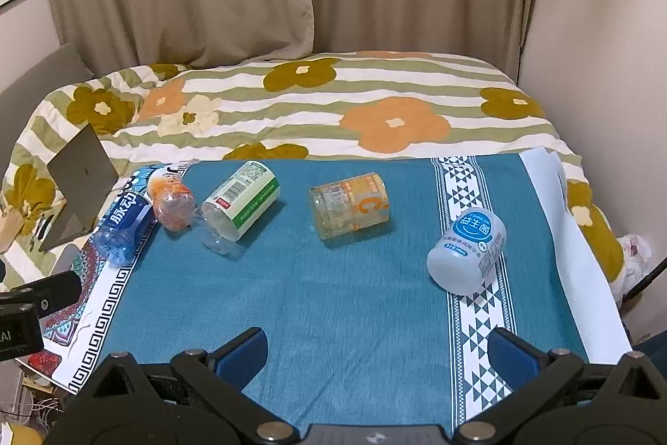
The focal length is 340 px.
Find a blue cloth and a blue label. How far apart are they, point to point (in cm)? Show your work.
Blue cloth: at (352, 314), depth ~ 33.8 cm
Blue label: at (473, 226), depth ~ 32.8 cm
Difference across the image ~ 14.7 cm
Depth difference = 33.8 - 32.8 = 1.0 cm
Total distance = sqrt(difference across the image**2 + depth difference**2) = sqrt(14.7**2 + 1.0**2) = 14.7 cm
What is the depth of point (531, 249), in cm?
38.5
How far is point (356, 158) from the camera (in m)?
0.796
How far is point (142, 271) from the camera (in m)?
0.369
